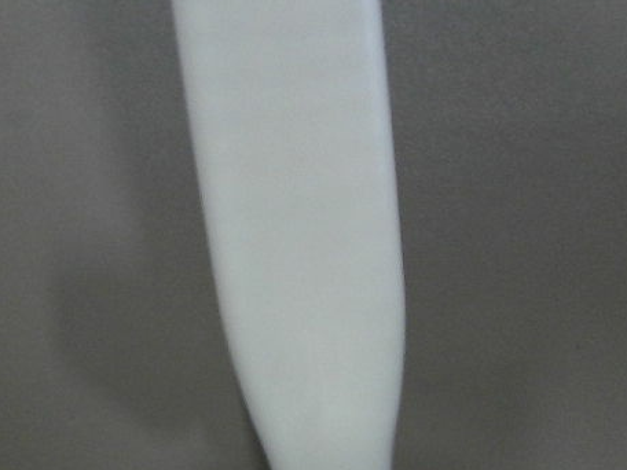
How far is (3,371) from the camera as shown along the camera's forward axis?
0.623ft

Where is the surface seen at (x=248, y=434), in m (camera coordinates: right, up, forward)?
(-0.020, -0.061, 0.191)

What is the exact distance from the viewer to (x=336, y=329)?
0.149m

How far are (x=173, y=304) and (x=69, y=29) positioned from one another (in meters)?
0.082

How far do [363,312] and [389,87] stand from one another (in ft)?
0.220

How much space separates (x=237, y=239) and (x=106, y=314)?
0.209ft

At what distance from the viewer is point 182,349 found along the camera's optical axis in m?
0.189

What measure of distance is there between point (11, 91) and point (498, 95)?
0.137 m

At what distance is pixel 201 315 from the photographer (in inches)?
7.37

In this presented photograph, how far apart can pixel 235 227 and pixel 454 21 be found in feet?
0.281

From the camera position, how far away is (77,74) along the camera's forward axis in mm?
180

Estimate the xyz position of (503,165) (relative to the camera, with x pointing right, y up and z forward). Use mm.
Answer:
(54, 20, 182)

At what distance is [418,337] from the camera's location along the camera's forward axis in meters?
0.188

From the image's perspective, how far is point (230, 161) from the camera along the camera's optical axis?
5.70 inches

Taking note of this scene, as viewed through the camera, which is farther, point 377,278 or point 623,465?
point 623,465

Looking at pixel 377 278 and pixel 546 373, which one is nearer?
pixel 377 278

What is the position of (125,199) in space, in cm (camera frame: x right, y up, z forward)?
(-5.4, 1.0, 18.4)

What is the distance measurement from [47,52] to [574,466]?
19.7cm

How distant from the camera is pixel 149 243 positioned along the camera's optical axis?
185 millimetres

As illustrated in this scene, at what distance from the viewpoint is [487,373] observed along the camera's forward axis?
18.9cm
